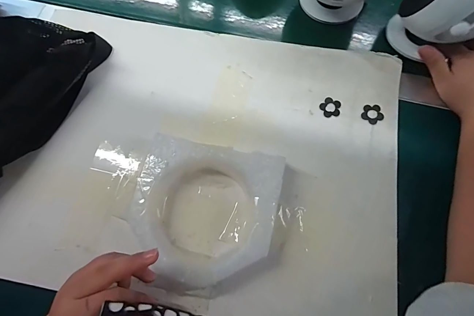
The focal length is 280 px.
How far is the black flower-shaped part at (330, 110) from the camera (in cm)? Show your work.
Edge pixels: (319, 107), (340, 107)
Physical size ≈ 2.8 cm
Size in pixels = 340 − 319 = 21 px
Depth = focal length × physical size ÷ size in pixels = 280 × 2.8 ÷ 21 = 37.3 cm
